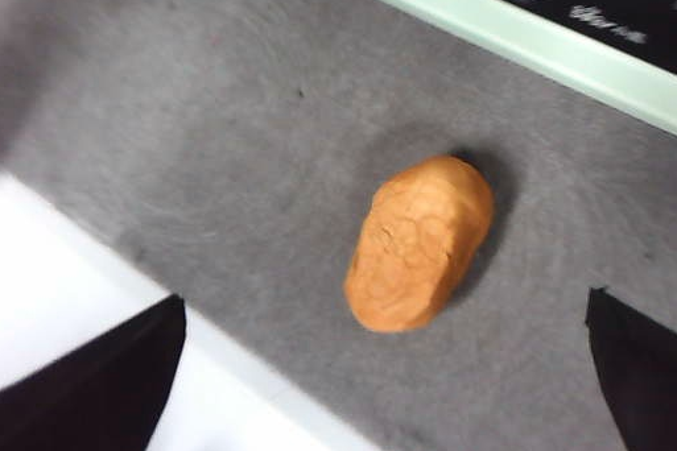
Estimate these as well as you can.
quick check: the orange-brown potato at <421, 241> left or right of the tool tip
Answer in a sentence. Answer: With the gripper as reference, the orange-brown potato at <421, 241> sits to the right.
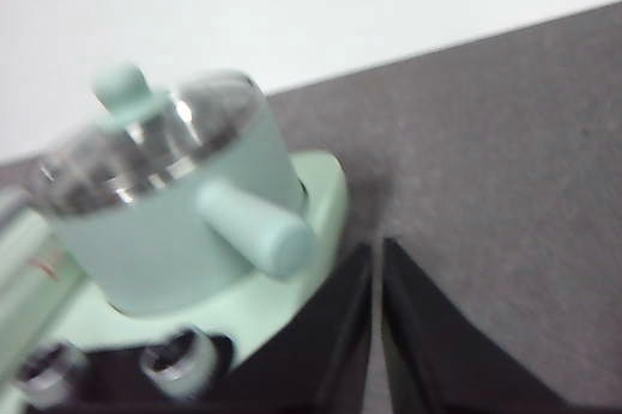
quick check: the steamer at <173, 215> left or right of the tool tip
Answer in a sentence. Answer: With the gripper as reference, the steamer at <173, 215> sits to the left.
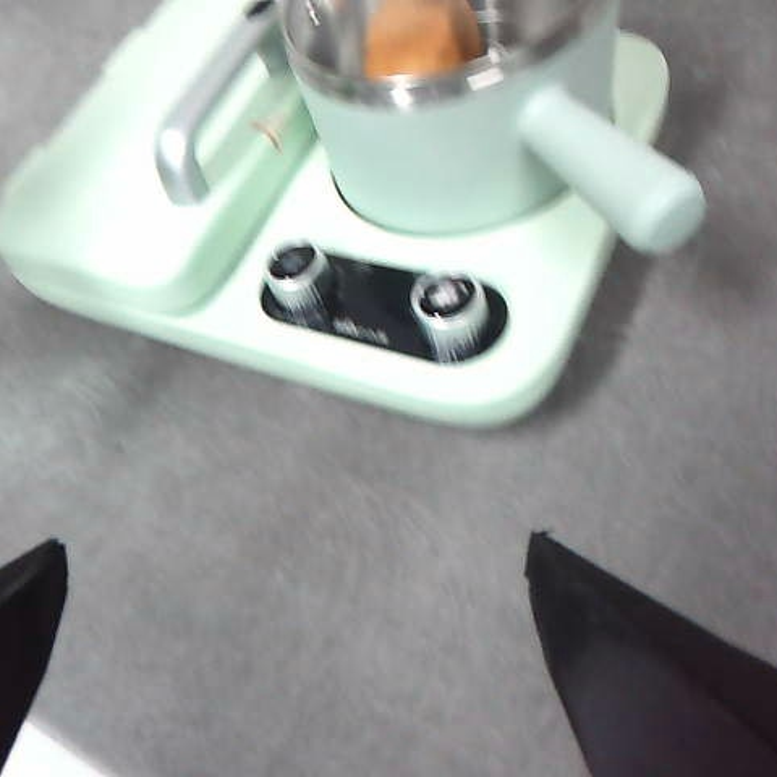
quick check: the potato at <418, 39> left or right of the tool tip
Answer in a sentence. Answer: With the gripper as reference, the potato at <418, 39> sits to the right.
